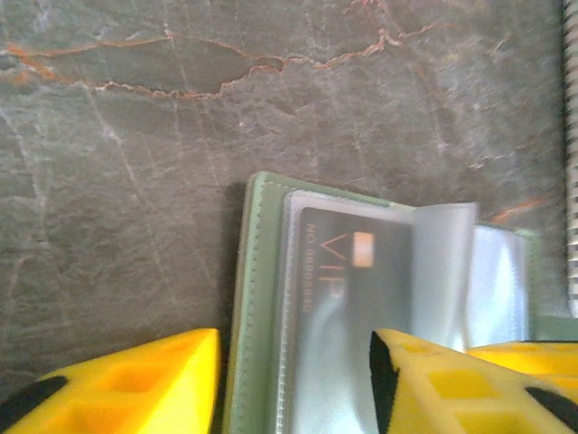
how far in front of the tool tip is the dark VIP card @ (348,272), along the approach
Measure in inches.
1.0 in

What left-right shift would put the TCP in line with the dark VIP card @ (348,272), in inches?
right by 0.7 in

by how far is the dark VIP card @ (348,272) above or below the gripper axis in the wrist cam image
Measure in inches.
up by 0.3 in

